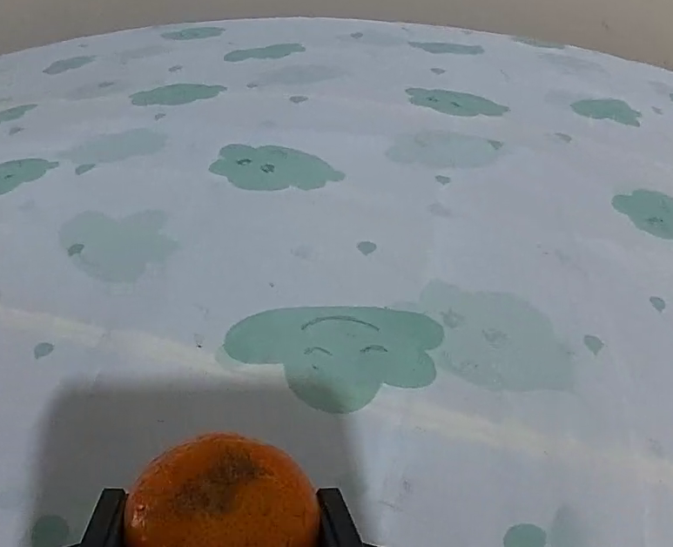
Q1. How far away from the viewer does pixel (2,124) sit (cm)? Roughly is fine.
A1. It's about 35 cm away.

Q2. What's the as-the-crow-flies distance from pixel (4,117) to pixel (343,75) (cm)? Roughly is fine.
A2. Around 27 cm, point to point.

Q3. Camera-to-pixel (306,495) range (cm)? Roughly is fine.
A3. Maybe 10 cm.

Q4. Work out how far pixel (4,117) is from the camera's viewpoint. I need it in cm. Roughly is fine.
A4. Estimated at 36 cm.

